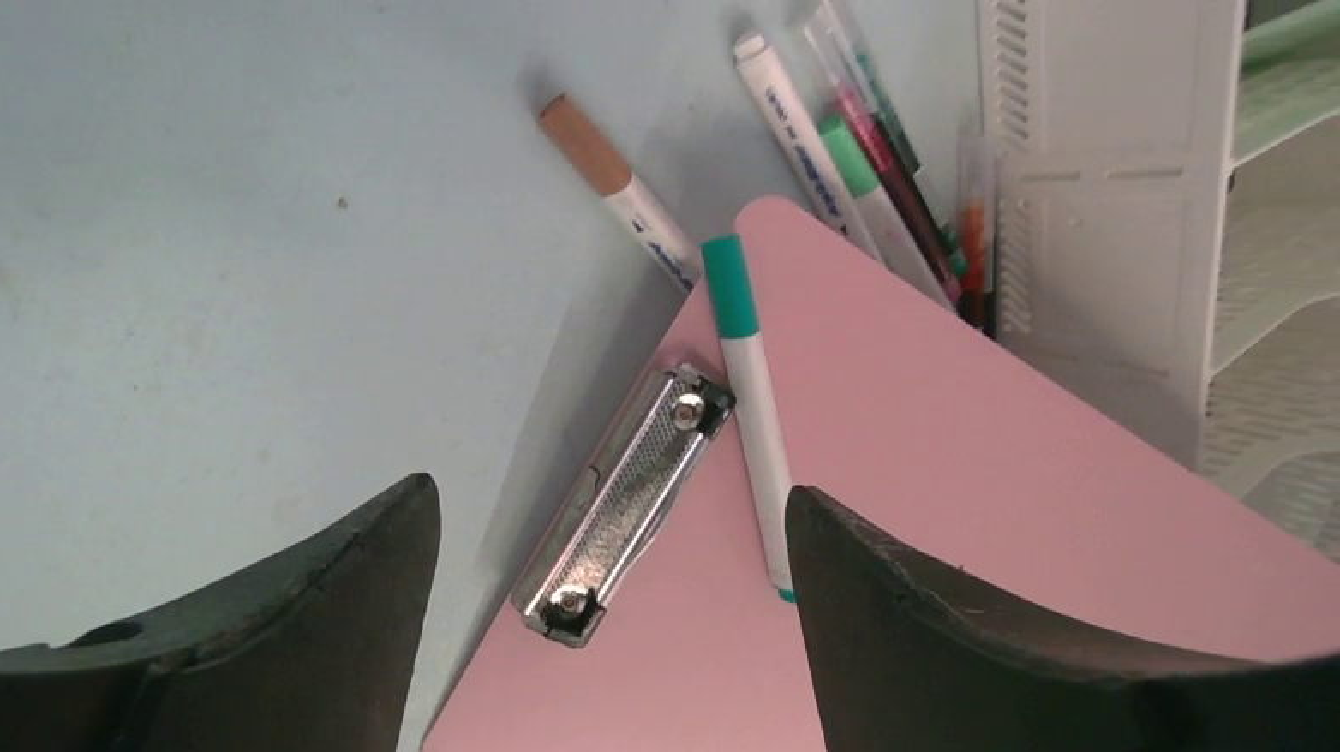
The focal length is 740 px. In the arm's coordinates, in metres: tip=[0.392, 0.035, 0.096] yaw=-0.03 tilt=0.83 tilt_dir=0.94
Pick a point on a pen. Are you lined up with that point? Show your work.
Pen: at (569, 129)
Spot straight below the gripper: (460, 419)
Gap right in the picture ≈ 0.034 m
Gap up in the picture ≈ 0.083 m
Picture right, in the arm's axes = (cos(yaw), sin(yaw)) = (cos(-0.03), sin(-0.03)) = (1.000, -0.030)
Picture up, in the arm's axes = (-sin(yaw), cos(yaw)) = (0.030, 1.000)
Move = gap right × picture right + gap up × picture up = 0.034 × (1.000, -0.030) + 0.083 × (0.030, 1.000) = (0.036, 0.082) m
Target = tip + move = (0.392, 0.035) + (0.036, 0.082) = (0.428, 0.117) m
Distance to move = √(0.036² + 0.082²) = 0.090 m
Lined up (within 0.02 m)? 0.090 ≥ 0.02, so no
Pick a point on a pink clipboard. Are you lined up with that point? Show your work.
Pink clipboard: at (646, 727)
Spot straight below the gripper: (460, 419)
Gap right in the picture ≈ 0.053 m
Gap up in the picture ≈ -0.112 m
Picture right, in the arm's axes = (cos(yaw), sin(yaw)) = (cos(-0.03), sin(-0.03)) = (1.000, -0.030)
Picture up, in the arm's axes = (-sin(yaw), cos(yaw)) = (0.030, 1.000)
Move = gap right × picture right + gap up × picture up = 0.053 × (1.000, -0.030) + (-0.112) × (0.030, 1.000) = (0.050, -0.114) m
Target = tip + move = (0.392, 0.035) + (0.050, -0.114) = (0.442, -0.079) m
Distance to move = √(0.050² + (-0.114)²) = 0.124 m
Lined up (within 0.02 m)? 0.124 ≥ 0.02, so no
